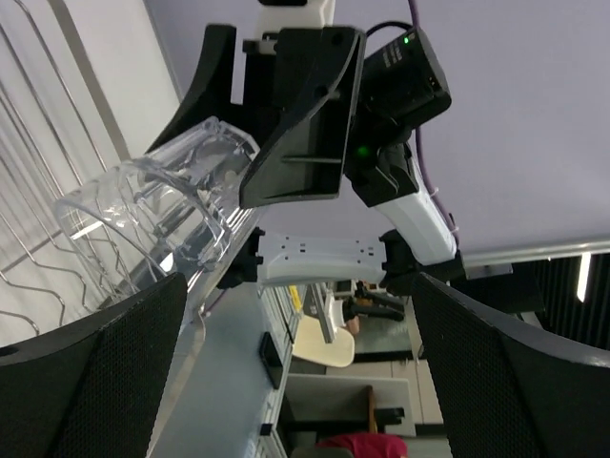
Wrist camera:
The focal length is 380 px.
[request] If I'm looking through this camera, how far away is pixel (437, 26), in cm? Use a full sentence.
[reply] The camera depth at pixel (437, 26) is 66.1 centimeters.
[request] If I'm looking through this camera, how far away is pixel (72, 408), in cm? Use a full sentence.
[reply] Pixel (72, 408) lies at roughly 7.3 centimeters from the camera.
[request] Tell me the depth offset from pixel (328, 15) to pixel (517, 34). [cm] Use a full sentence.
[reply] With pixel (328, 15) set to zero depth, pixel (517, 34) sits at 38.5 centimeters.
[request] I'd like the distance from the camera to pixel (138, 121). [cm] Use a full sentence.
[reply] From where the picture was taken, pixel (138, 121) is about 57.6 centimeters away.
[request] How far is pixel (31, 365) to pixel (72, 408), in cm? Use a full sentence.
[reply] A straight line from pixel (31, 365) to pixel (72, 408) would be 1.7 centimeters long.
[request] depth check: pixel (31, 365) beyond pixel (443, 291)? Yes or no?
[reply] no
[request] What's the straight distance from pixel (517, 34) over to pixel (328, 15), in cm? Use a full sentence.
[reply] The actual distance between pixel (517, 34) and pixel (328, 15) is close to 55.8 centimeters.
